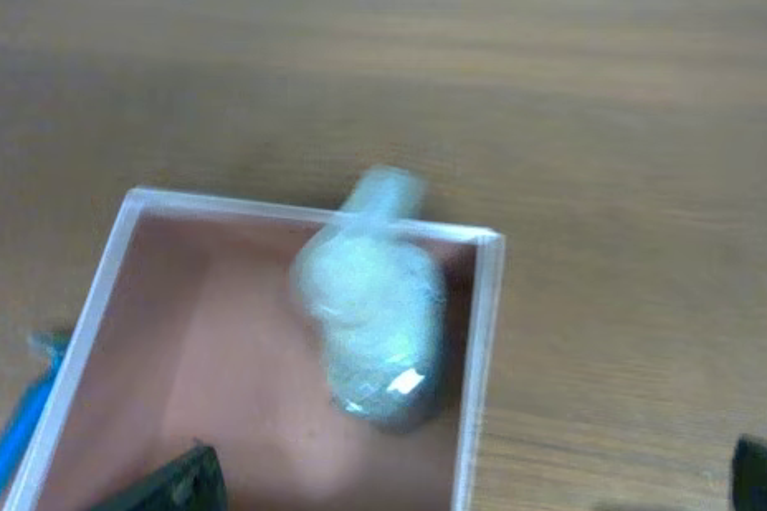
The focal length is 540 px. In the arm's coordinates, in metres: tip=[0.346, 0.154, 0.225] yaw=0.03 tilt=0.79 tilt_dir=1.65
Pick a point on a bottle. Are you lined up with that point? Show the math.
Bottle: pixel (367, 278)
Where the gripper would land if lowered vertically: (478, 481)
Offset right in the picture ≈ -0.038 m
Offset up in the picture ≈ 0.070 m
Picture right, in the arm's axes = (cos(yaw), sin(yaw)) = (cos(0.03), sin(0.03)) = (1.000, 0.030)
Picture up, in the arm's axes = (-sin(yaw), cos(yaw)) = (-0.030, 1.000)
Move = offset right × picture right + offset up × picture up = -0.038 × (1.000, 0.030) + 0.070 × (-0.030, 1.000) = (-0.040, 0.069) m
Goal = tip + move = (0.346, 0.154) + (-0.040, 0.069) = (0.306, 0.223) m
Length of the move = √((-0.040)² + 0.069²) = 0.080 m
Lined up (within 0.02 m)? 0.080 ≥ 0.02, so no
